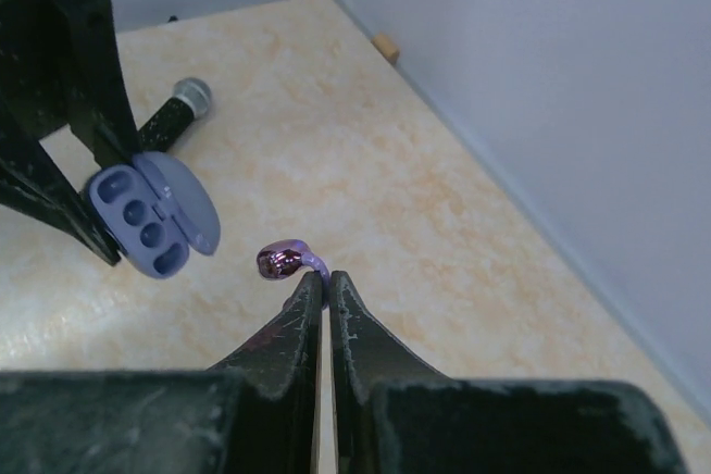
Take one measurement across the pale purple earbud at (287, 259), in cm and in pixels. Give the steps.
Physical size ≈ 2.2 cm
Edges: (257, 257), (324, 263)
Size in pixels = sqrt((324 - 257)^2 + (263 - 257)^2) = 67 px
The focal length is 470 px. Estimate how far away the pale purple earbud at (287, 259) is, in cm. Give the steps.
Distance = focal length * physical size / size in pixels = 470 * 2.2 / 67 = 15.4 cm
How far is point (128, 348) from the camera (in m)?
0.457
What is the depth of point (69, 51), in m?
0.200
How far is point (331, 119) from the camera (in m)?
0.675
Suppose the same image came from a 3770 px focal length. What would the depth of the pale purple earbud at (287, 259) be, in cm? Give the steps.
Distance = focal length * physical size / size in pixels = 3770 * 2.2 / 67 = 123.8 cm
